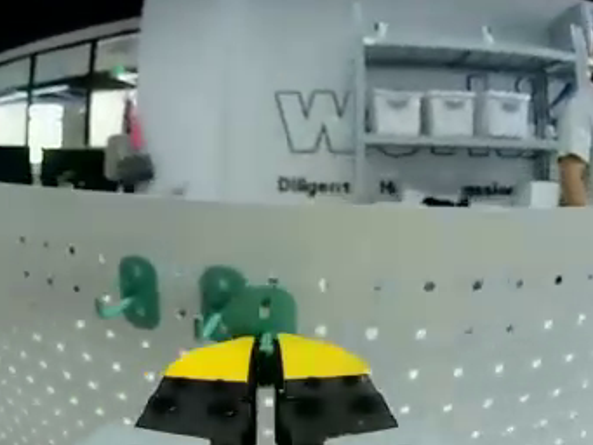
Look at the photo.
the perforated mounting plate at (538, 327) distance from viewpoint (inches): 6.7
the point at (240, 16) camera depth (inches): 99.7
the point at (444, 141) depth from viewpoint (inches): 75.8
